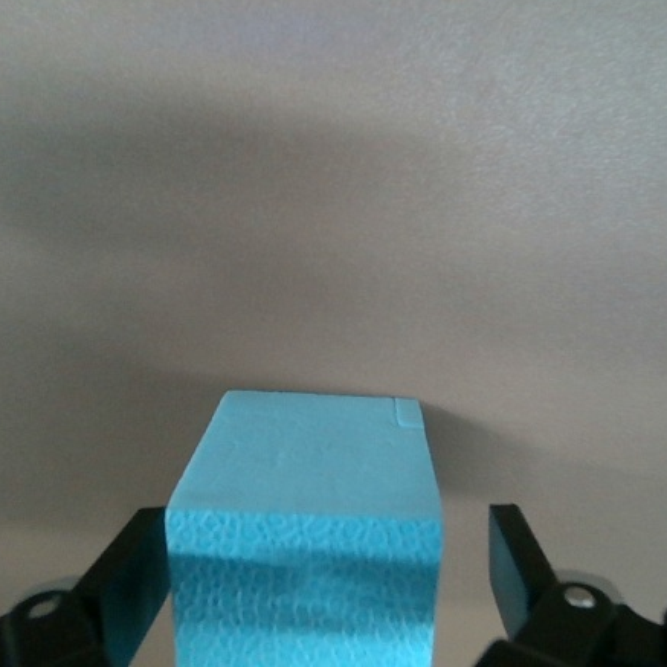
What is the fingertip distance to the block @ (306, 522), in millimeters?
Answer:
45 millimeters
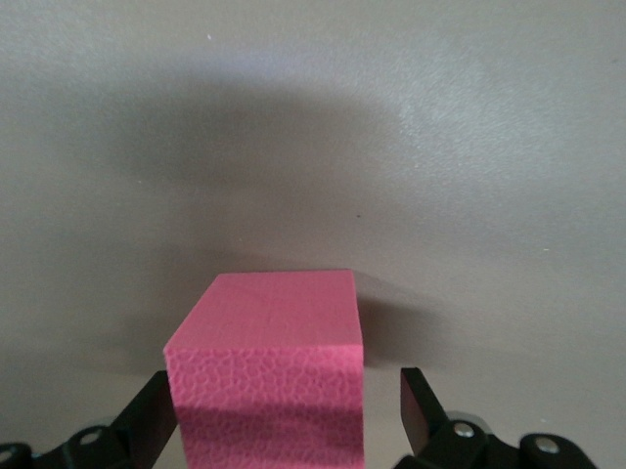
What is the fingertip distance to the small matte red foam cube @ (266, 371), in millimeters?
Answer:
57 millimeters
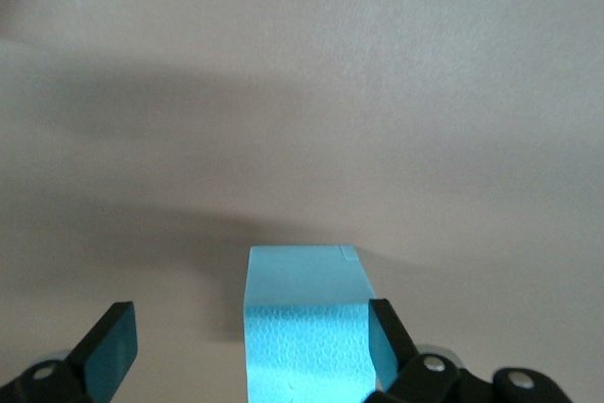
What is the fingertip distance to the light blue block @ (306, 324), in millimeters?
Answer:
23 millimeters
